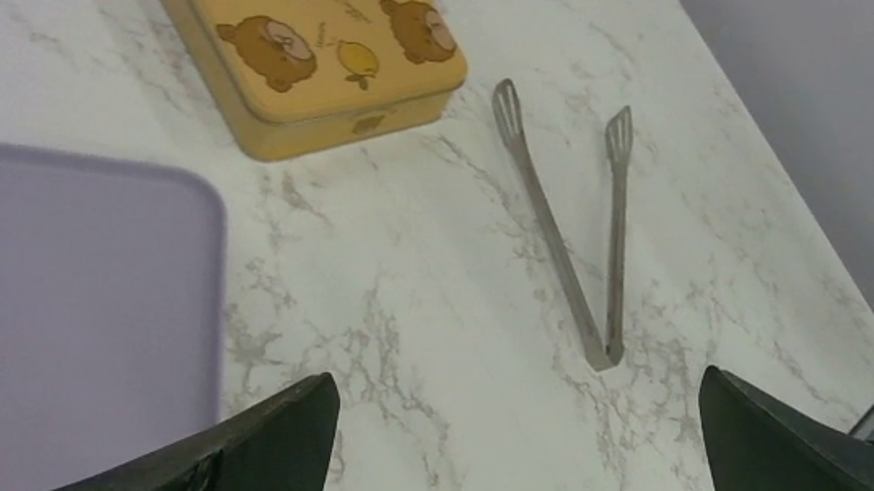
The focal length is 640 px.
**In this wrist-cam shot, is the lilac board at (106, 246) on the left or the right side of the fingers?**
In the photo, the lilac board is found to the left of the gripper.

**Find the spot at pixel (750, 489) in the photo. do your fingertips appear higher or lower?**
The fingertips are higher in the photo.

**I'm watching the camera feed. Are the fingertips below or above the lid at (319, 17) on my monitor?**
In the image, the fingertips are below the lid at (319, 17).

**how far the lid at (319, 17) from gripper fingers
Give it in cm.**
Right now, the lid at (319, 17) is 41.3cm from the gripper tips.

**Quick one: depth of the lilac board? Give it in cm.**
The lilac board is at a depth of 39.4cm.

